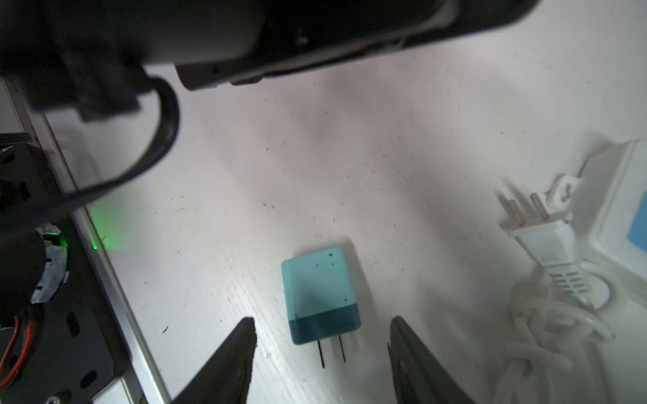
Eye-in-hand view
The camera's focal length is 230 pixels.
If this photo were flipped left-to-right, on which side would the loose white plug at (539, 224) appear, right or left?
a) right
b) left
b
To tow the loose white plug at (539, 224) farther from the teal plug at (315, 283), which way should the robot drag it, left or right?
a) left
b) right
b
